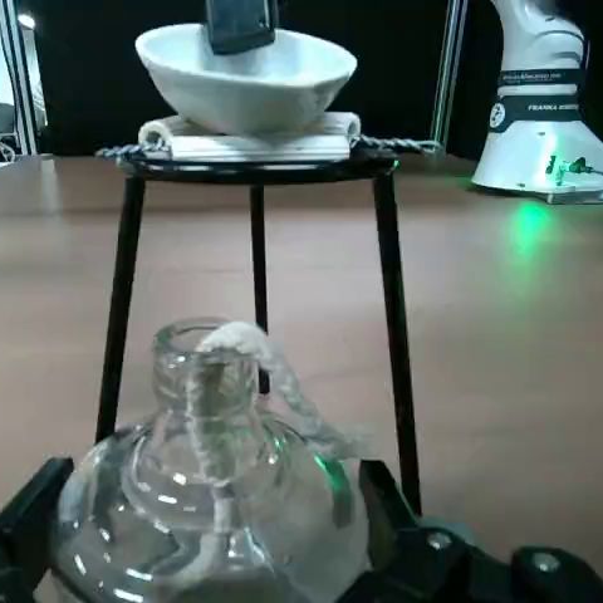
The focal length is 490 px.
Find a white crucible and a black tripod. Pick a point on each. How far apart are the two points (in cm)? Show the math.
White crucible: pixel (244, 82), depth: about 12.0 cm
Black tripod: pixel (121, 303), depth: about 14.5 cm
Offset in the image plane: about 6.6 cm
Depth offset = 14.5 - 12.0 = 2.5 cm
Distance = sqrt(offset in the image plane^2 + depth offset^2) = sqrt(6.6^2 + 2.5^2) = 7.1 cm
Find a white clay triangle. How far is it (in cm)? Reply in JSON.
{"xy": [250, 141], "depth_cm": 12.8}
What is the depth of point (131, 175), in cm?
13.4
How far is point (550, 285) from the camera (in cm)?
40.3
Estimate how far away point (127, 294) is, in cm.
14.6
